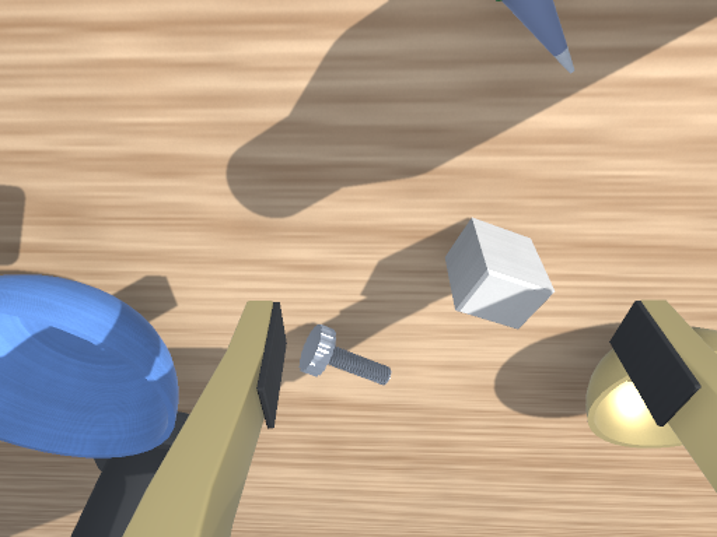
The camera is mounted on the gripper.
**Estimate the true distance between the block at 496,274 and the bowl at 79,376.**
22.3 centimeters.

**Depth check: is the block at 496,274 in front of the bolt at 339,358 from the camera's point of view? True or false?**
True.

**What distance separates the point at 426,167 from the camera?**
15.2 centimeters.

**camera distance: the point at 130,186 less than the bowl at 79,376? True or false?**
True.

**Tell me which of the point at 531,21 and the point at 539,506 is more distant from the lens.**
The point at 539,506.

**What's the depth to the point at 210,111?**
14.1 centimeters.

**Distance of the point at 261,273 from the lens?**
18.8 centimeters.

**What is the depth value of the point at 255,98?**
13.8 centimeters.

